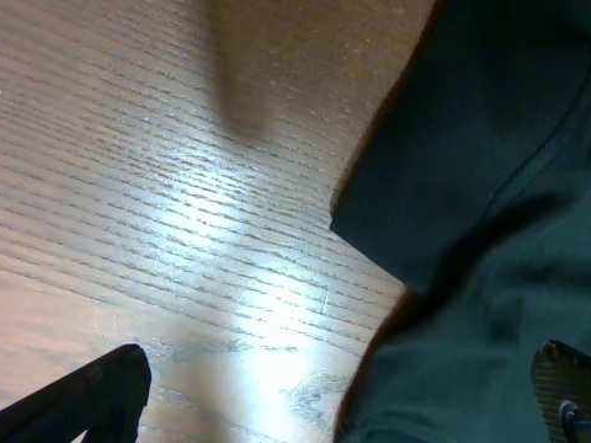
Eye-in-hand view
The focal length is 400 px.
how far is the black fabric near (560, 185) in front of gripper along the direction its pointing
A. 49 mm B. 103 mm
B
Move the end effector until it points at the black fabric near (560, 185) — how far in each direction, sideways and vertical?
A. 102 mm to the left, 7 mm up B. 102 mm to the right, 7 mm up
B
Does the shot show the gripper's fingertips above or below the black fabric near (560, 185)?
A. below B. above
A
